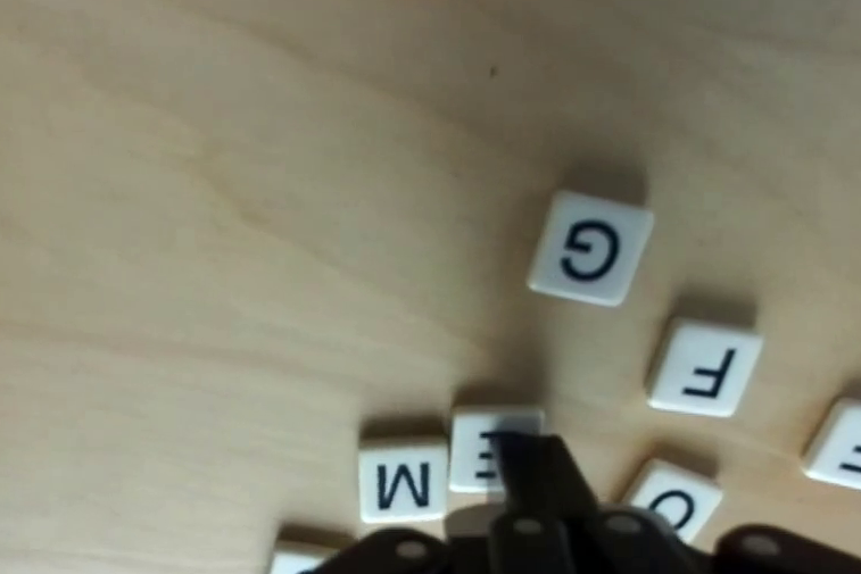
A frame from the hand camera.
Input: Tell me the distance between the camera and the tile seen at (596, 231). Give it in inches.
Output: around 5.9 inches
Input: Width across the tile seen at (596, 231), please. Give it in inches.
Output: around 0.7 inches
